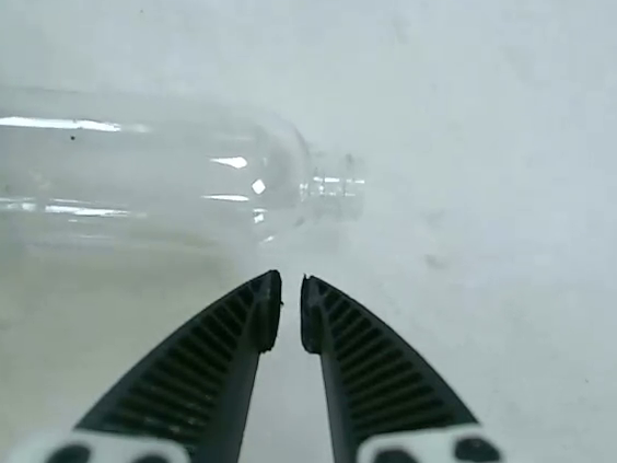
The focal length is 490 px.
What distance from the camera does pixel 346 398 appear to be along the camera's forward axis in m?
0.09

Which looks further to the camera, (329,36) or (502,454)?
(329,36)

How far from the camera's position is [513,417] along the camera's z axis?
181mm

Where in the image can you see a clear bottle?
(142, 184)

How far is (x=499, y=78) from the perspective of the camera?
15.7cm

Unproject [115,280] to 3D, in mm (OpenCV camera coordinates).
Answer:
(-65, 17, 167)

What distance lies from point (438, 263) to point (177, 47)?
10.9cm

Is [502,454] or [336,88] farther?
[336,88]

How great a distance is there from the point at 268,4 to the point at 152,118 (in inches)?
1.97

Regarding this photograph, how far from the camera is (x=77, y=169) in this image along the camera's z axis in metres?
0.16

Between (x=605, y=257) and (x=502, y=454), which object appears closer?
(x=502, y=454)

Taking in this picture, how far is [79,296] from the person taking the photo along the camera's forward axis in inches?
6.61

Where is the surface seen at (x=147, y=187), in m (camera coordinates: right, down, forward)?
(-0.052, -0.014, 0.161)

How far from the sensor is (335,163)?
16.1 cm

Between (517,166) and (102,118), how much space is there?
0.442 feet

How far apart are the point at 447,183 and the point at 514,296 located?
0.05 metres

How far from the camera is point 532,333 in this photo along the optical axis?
175mm

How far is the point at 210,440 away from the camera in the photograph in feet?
0.27
